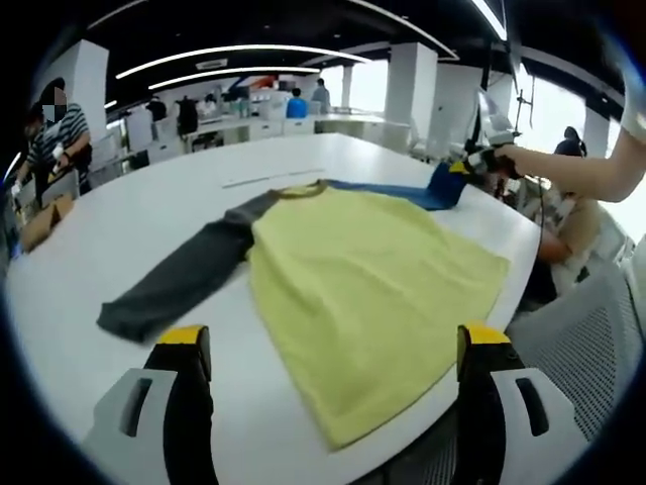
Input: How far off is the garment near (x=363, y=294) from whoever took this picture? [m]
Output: 0.240 m
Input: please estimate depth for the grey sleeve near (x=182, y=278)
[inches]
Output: 9.0 in
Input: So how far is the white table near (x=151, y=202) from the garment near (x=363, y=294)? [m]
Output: 0.562 m
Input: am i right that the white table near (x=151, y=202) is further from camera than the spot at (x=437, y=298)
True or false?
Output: True
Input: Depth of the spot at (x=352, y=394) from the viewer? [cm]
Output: 14.7 cm
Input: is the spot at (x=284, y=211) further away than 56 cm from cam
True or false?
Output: False
